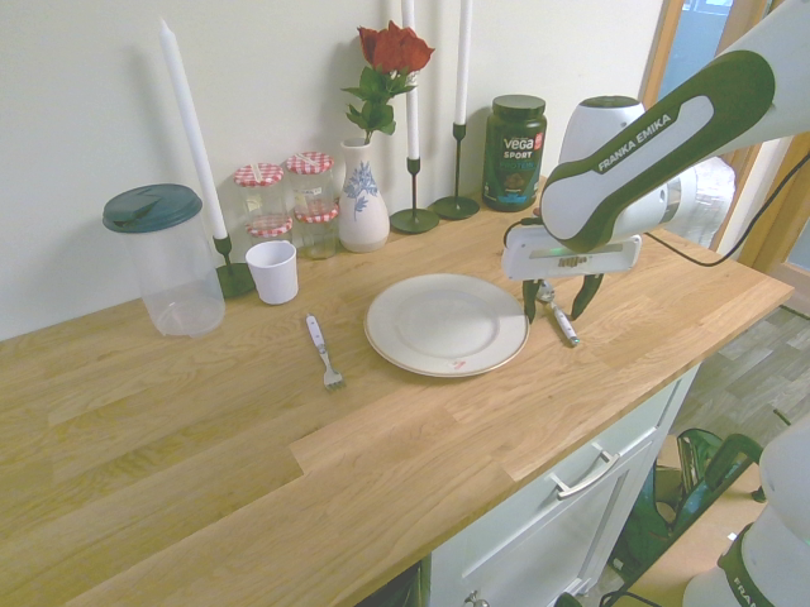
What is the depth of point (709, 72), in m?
0.390
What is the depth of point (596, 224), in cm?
50.9
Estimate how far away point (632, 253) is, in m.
0.723
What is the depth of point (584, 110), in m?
0.586
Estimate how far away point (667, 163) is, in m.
0.431
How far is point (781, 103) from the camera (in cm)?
36.7
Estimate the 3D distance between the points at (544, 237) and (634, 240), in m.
0.131
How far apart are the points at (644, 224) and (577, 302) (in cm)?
28.1
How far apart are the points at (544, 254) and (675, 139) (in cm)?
30.0
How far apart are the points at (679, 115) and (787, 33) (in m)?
0.082
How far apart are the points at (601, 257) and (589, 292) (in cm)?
7.2
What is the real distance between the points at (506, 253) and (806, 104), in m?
0.387
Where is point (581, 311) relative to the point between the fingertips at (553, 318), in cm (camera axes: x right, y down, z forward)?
4.0, -1.1, -1.7
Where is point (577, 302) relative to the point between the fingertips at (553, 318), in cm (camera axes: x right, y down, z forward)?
3.7, -2.5, -0.7
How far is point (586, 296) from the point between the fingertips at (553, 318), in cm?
6.5
